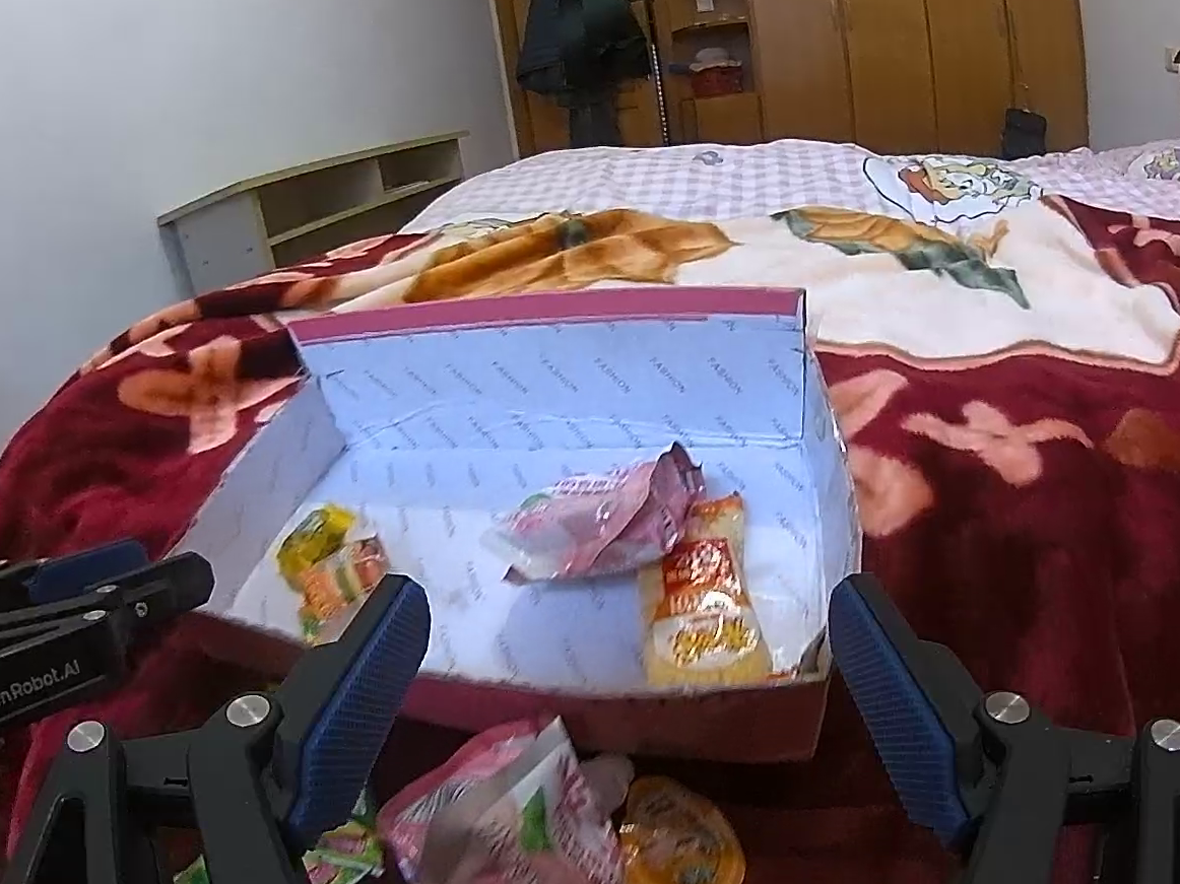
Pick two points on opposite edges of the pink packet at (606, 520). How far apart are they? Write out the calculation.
Actual span ≈ 8.1 cm
Edge pixels: (503, 553), (702, 491)
Apparent span = √((702 - 503)² + (553 - 491)²) = 208 px
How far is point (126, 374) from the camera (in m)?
0.388
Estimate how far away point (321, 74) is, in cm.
182.0
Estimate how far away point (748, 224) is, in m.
0.709
